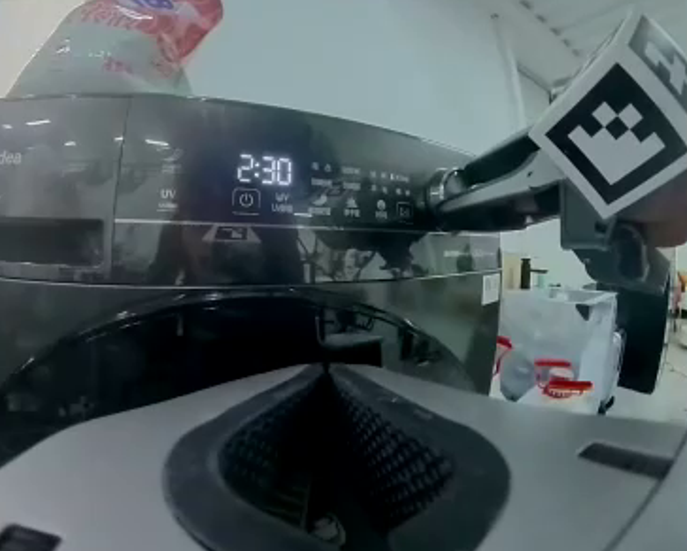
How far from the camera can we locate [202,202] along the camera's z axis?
17.1cm

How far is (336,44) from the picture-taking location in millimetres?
961

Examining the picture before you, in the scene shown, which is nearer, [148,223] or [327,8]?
[148,223]

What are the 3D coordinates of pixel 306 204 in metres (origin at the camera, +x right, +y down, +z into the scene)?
(-0.027, -0.052, 0.204)

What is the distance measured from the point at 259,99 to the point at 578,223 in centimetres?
105.1

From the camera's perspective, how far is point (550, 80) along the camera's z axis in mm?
2023

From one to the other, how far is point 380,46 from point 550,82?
2.242 meters

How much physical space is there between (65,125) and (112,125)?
0.036 metres

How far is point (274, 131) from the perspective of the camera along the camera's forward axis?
0.188 metres

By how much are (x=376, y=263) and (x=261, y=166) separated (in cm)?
12.0

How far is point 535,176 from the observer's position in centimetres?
15.4

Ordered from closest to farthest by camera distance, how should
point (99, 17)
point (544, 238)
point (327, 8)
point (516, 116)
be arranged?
point (99, 17)
point (327, 8)
point (516, 116)
point (544, 238)

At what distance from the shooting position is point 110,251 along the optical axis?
0.485ft

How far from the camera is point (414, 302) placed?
264mm

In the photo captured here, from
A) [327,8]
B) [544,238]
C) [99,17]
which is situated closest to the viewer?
[99,17]

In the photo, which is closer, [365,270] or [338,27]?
[365,270]

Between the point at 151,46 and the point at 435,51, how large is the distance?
156.6cm

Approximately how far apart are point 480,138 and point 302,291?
5.302 feet

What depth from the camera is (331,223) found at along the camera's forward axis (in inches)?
8.41

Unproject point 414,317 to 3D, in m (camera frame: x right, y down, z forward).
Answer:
(0.065, 0.040, 0.264)

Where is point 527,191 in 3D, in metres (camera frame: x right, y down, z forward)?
(0.118, -0.049, 0.160)

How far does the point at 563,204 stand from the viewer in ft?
0.474
